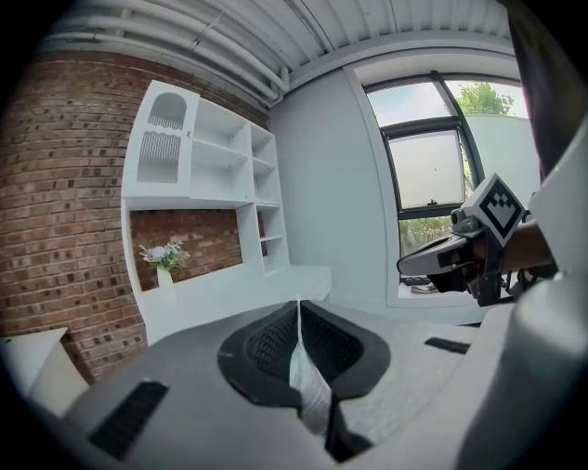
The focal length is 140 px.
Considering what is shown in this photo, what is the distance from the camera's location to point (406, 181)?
1.10 meters

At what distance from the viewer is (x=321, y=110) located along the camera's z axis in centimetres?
115.4

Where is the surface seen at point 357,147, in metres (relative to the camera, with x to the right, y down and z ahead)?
(0.550, -0.766, 1.044)

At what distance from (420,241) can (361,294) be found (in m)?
0.79

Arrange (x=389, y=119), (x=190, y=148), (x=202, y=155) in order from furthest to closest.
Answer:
(x=389, y=119) > (x=202, y=155) > (x=190, y=148)

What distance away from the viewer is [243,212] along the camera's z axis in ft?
3.26

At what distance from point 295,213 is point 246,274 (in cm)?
79.7

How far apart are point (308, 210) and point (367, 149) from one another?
0.78 m

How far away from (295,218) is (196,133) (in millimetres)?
1165

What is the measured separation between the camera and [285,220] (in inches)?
60.94

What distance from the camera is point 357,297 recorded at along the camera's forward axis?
119.1cm

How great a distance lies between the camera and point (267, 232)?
1.27 metres

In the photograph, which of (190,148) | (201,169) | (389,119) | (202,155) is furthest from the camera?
(389,119)

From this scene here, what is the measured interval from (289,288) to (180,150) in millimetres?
896

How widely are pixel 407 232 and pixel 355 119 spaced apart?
1.19m

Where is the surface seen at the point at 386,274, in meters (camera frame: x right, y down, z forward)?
(0.777, 0.335, 1.034)

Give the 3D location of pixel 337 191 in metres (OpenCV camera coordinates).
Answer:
(0.391, -0.388, 1.198)

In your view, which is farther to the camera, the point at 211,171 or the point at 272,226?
the point at 272,226

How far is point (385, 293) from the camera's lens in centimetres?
104.4

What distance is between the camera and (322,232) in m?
1.32

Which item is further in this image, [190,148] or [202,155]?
[202,155]

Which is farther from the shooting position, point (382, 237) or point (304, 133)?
point (304, 133)

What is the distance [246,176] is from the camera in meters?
0.92
